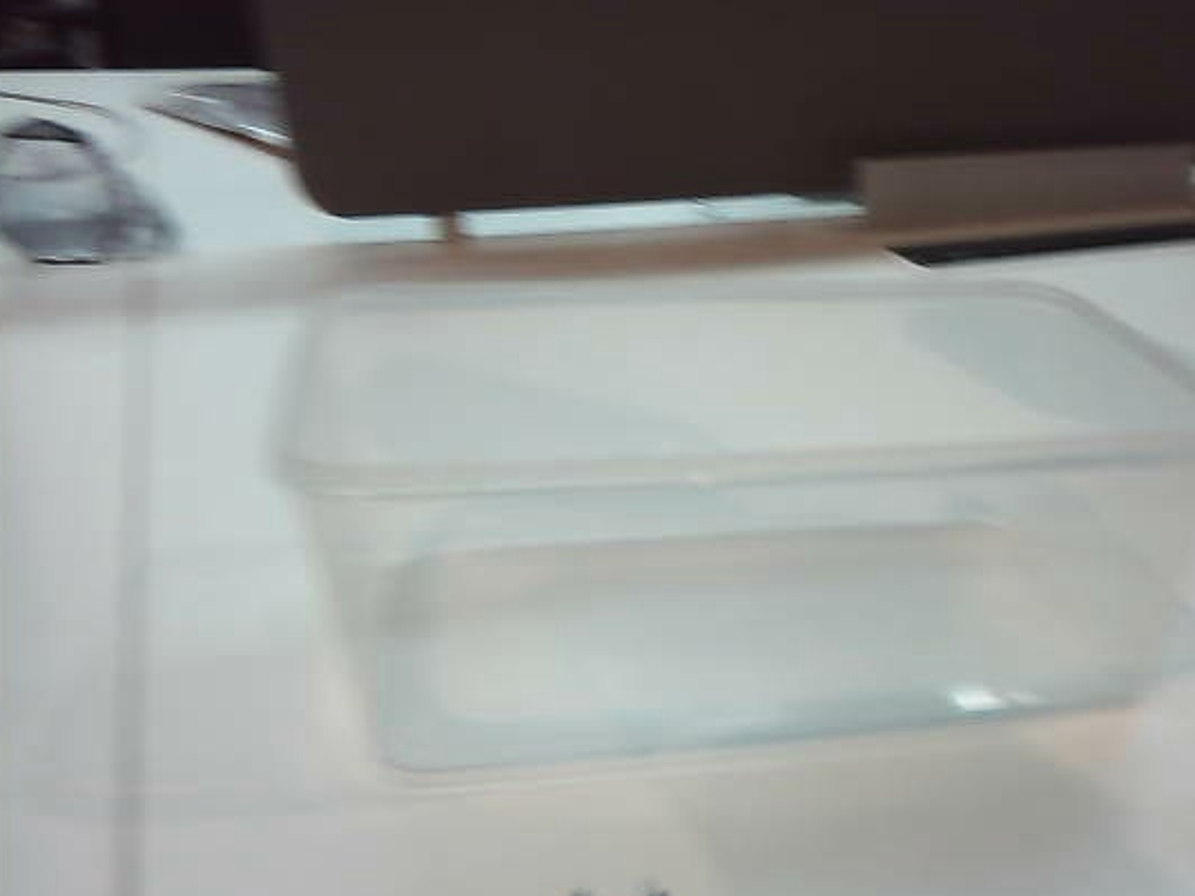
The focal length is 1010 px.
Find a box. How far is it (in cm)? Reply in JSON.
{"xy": [743, 520], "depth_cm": 43.6}
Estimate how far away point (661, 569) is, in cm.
40.2
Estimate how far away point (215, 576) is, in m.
0.38
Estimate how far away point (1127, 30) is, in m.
0.82
